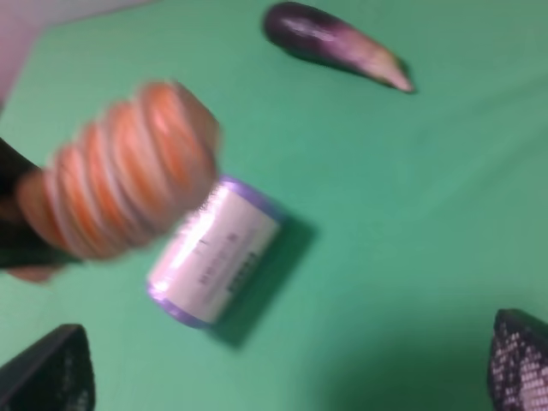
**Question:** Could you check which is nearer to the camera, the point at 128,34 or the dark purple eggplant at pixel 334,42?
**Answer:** dark purple eggplant at pixel 334,42

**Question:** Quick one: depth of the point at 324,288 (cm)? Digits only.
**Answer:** 39.3

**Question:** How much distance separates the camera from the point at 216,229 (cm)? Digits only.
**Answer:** 39.2

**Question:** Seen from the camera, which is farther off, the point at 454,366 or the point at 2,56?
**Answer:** point at 2,56

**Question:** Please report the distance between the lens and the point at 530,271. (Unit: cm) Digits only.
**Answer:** 32.7

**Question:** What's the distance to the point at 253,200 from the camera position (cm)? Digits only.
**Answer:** 39.4

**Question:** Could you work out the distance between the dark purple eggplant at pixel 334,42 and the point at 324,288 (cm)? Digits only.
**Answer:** 21.4

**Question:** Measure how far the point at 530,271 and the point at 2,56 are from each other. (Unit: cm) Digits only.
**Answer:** 96.5

